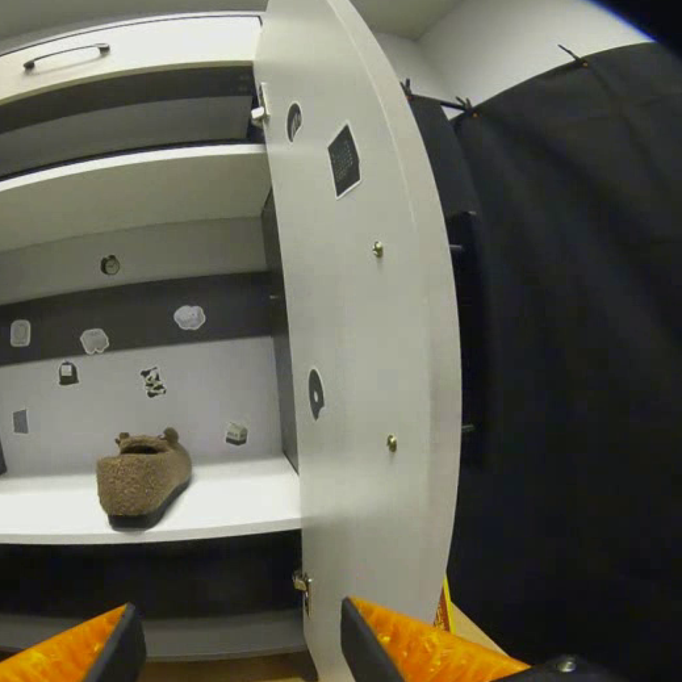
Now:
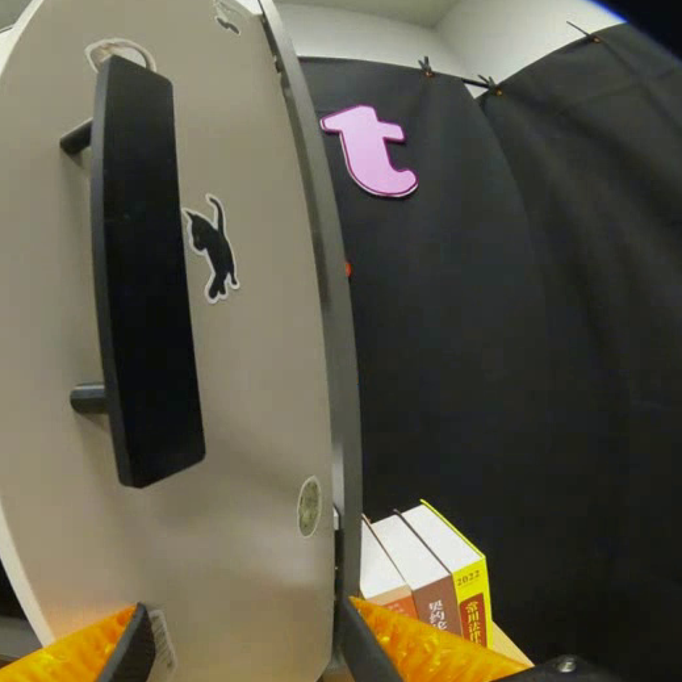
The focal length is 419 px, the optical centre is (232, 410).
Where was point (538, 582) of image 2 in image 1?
[489, 577]
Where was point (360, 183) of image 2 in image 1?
hidden
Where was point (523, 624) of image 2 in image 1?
[488, 616]
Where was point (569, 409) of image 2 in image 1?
[522, 417]
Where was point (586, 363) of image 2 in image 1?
[539, 376]
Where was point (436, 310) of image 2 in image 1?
hidden
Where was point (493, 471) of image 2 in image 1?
hidden
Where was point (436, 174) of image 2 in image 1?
hidden
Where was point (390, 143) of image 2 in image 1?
hidden
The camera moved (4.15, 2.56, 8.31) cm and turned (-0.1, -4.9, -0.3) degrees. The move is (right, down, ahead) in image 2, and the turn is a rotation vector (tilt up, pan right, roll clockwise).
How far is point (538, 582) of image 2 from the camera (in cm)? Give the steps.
Same point in image 1: (489, 577)
Lens distortion: too large to triangulate
Depth by eye ≈ 75.1 cm
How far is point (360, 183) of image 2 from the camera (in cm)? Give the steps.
Same point in image 1: hidden, so can't triangulate
Depth by eye ≈ 73.9 cm
